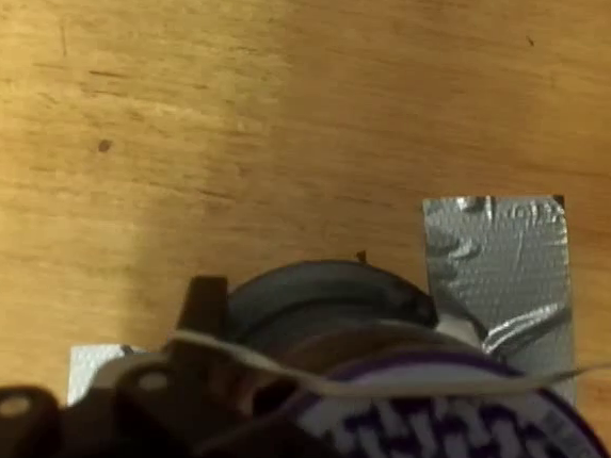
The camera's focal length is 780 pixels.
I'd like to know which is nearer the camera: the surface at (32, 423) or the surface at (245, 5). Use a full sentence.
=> From the camera's viewpoint, the closer of the surface at (32, 423) and the surface at (245, 5) is the surface at (32, 423).
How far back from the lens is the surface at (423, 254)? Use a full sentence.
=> As far as I can tell, the surface at (423, 254) is 25.9 centimetres from the camera.
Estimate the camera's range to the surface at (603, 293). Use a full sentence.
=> The surface at (603, 293) lies at roughly 26.3 centimetres from the camera.
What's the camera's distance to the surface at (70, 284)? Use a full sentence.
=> The surface at (70, 284) is at a depth of 25.0 centimetres.
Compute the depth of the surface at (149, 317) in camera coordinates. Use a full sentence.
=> The distance between the lens and the surface at (149, 317) is 25.1 centimetres.
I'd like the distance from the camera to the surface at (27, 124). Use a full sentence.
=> The camera sees the surface at (27, 124) at a depth of 25.2 centimetres.
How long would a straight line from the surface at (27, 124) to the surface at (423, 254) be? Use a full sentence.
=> From the surface at (27, 124) to the surface at (423, 254) it is 13.6 centimetres.
